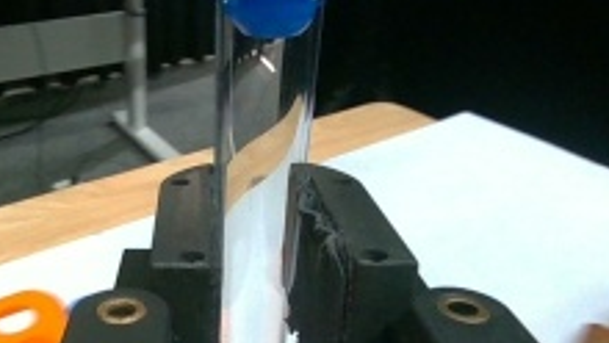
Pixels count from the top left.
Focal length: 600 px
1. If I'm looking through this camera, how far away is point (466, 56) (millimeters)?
It's about 1303 mm away.
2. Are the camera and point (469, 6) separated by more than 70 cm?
Yes
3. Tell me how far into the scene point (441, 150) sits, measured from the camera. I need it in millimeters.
The depth is 551 mm.
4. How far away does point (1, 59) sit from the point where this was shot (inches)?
It's roughly 59.7 in from the lens.
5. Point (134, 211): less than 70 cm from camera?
Yes
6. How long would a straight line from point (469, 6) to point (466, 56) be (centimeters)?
That's roughly 9.8 cm.
